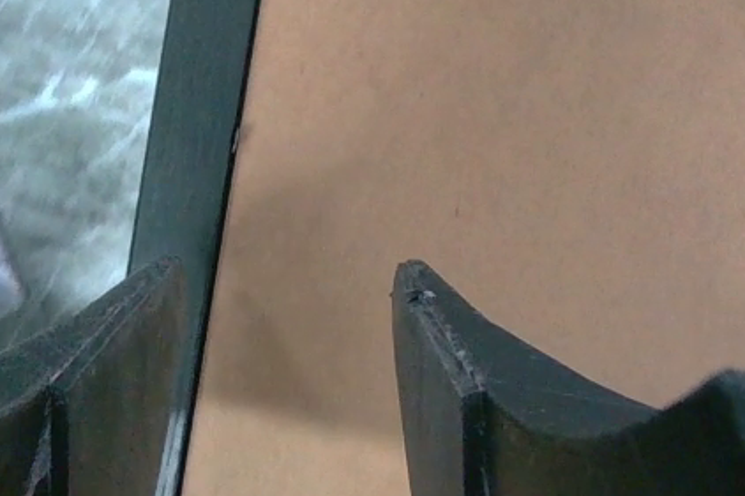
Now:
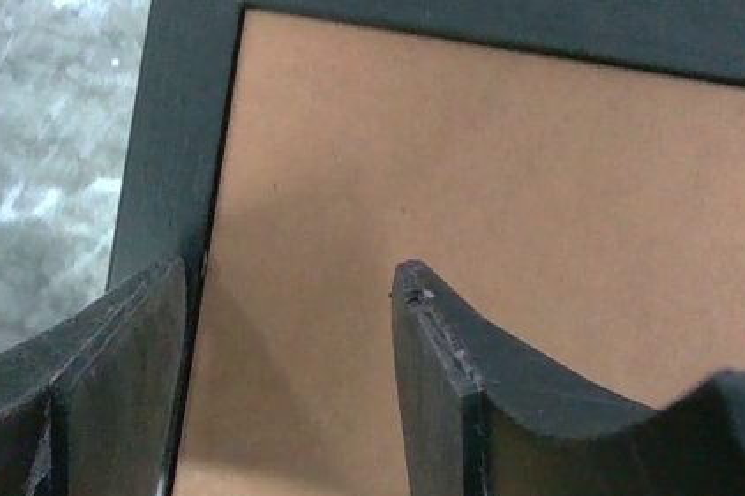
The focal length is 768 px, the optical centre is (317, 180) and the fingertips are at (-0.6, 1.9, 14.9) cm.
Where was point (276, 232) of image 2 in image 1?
[302, 114]
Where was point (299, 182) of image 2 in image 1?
[324, 67]
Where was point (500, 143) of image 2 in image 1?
[513, 33]
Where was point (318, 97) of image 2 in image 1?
out of view
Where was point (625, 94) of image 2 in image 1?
out of view
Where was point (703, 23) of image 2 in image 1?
out of view
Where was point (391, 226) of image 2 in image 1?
[410, 111]
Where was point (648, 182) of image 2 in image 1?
[651, 73]
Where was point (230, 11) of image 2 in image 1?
out of view
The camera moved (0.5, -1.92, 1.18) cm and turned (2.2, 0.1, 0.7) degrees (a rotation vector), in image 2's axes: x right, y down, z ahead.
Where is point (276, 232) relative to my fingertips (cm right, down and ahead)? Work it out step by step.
Same point in image 1: (302, 114)
Lens distortion: small
With the camera's turn undone = (302, 114) rotated by (-2.2, -0.1, -0.7) degrees = (300, 144)
Shift in y = 144 - 232 = -88 px
Pixels from centre = 144 - 180 = -36 px
Depth = (focal length * move down - pixels from centre * move ahead) / shift = (768 * (-1.92) - (-36) * 1.18) / (-88) = (-1474.56 - (-42.48)) / (-88) = -1432.08 / (-88) = 16.3 cm
Right of the camera = (x - centre x) * depth / focal length = (276 - 317) * 16.3 / 768 = -0.9 cm
Down from the camera = (y - centre y) * depth / focal length = (232 - 180) * 16.3 / 768 = 1.1 cm
Offset = (right, down, depth) - fingertips = (-0.9, 1.1, 16.3) - (-0.6, 1.9, 14.9) = (-0.3, -0.8, 1.4) cm
Between the fingers? maybe
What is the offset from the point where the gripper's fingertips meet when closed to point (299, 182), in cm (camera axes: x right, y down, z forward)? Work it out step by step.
Same point in image 1: (324, 67)
Lens distortion: small
With the camera's turn undone = (324, 67) rotated by (-2.2, -0.1, -0.7) degrees = (321, 97)
Shift in y = 97 - 182 = -85 px
Pixels from centre = 97 - 180 = -83 px
Depth = (focal length * move down - pixels from centre * move ahead) / shift = (768 * (-1.92) - (-83) * 1.18) / (-85) = (-1474.56 - (-97.94)) / (-85) = -1376.62 / (-85) = 16.2 cm
Right of the camera = (x - centre x) * depth / focal length = (299 - 317) * 16.2 / 768 = -0.4 cm
Down from the camera = (y - centre y) * depth / focal length = (182 - 180) * 16.2 / 768 = 0.0 cm
Offset = (right, down, depth) - fingertips = (-0.4, 0.0, 16.2) - (-0.6, 1.9, 14.9) = (0.2, -1.9, 1.3) cm
Between the fingers? no
